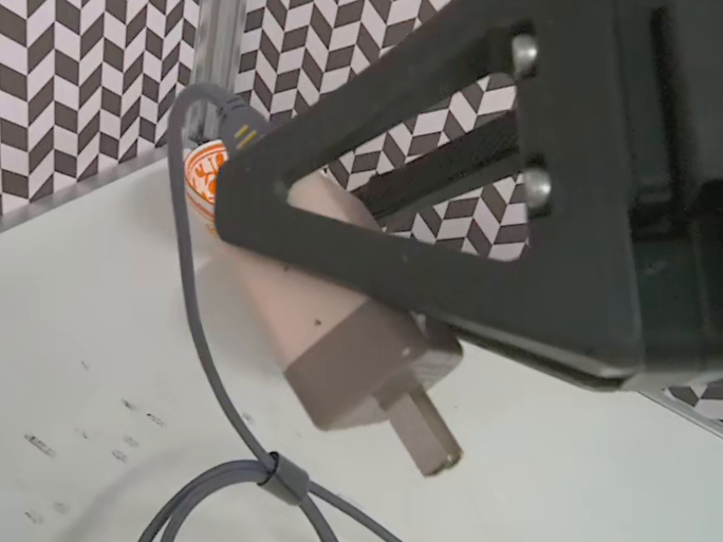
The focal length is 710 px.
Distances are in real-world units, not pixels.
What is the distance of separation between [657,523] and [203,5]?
503 mm

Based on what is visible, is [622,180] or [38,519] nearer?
[622,180]

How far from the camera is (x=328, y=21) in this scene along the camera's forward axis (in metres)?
0.60

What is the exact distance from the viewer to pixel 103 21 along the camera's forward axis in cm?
52.0

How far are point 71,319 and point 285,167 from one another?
1.211 feet

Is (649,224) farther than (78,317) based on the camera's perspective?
No

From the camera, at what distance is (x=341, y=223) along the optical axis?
0.416 ft

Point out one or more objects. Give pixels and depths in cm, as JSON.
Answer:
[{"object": "pale pink plug adapter", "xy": [329, 344], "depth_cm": 13.1}]

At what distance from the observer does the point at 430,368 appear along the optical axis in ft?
0.43

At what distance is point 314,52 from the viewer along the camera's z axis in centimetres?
62.3

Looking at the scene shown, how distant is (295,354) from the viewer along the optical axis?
13.4 centimetres

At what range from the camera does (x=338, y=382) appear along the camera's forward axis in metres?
0.13

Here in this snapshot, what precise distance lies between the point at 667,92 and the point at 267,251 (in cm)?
7.1

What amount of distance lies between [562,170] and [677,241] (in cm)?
1.7

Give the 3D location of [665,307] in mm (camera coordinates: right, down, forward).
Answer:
(41, 4, 103)

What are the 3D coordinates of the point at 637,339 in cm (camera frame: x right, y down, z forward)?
(3.7, 0.8, 10.1)

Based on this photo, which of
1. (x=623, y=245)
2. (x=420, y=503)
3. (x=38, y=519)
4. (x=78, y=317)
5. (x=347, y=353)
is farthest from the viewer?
(x=78, y=317)

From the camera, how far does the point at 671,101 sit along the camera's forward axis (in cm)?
9.8
